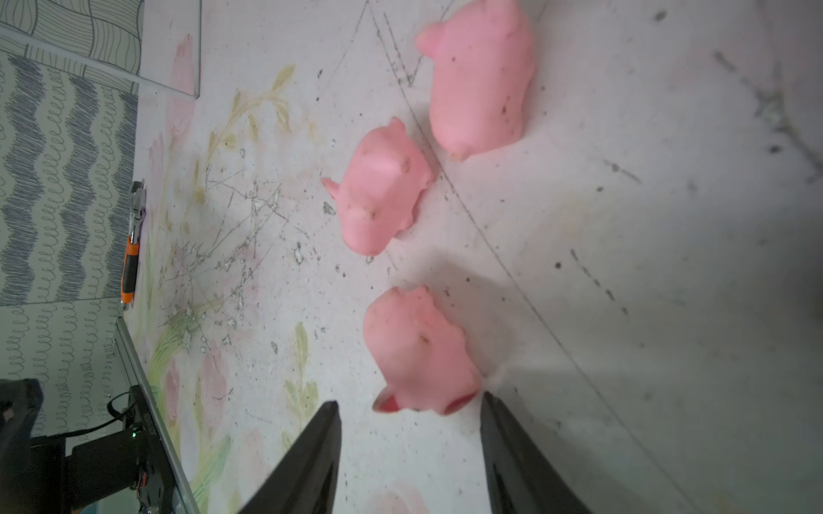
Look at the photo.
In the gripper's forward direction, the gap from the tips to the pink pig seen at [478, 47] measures 3.4 cm.
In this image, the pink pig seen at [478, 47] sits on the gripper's right.
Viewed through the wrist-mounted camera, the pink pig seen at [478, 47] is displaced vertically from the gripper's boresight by 10.0 cm up.
